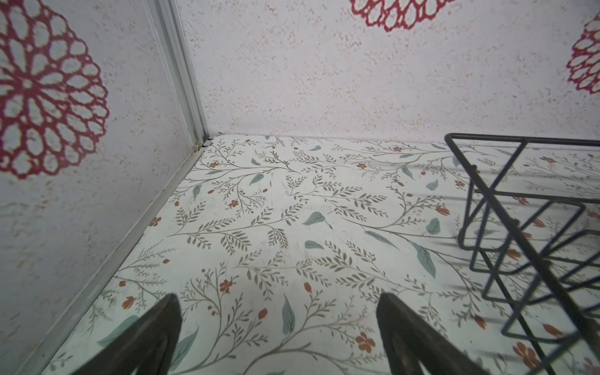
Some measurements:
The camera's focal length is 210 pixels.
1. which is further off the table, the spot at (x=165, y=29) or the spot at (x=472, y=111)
spot at (x=165, y=29)
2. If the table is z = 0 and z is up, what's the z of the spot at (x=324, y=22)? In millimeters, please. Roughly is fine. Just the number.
181
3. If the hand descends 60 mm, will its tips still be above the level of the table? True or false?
true
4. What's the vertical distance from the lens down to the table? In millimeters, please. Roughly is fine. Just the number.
215
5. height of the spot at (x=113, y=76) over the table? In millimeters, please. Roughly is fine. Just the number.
143
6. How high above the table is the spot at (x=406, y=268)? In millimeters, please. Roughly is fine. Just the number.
0
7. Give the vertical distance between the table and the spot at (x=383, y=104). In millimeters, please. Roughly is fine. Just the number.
53
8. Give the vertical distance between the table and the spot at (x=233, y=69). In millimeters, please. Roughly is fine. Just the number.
115
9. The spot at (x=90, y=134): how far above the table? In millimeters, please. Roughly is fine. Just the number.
97
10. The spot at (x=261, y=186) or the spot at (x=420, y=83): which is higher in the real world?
spot at (x=420, y=83)
